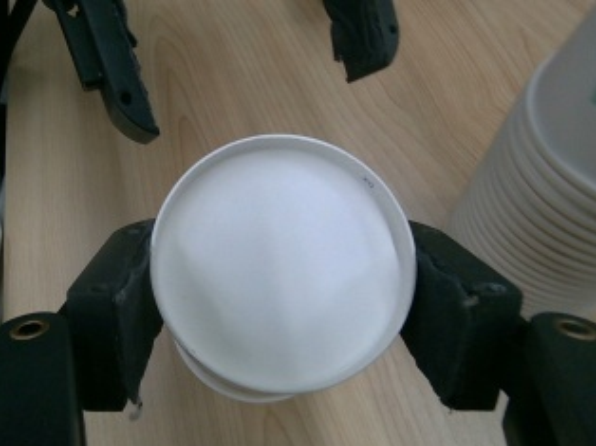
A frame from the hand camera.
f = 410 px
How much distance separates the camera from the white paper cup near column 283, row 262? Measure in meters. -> About 0.072 meters
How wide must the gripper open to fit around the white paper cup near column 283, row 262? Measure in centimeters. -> About 4.6 centimeters
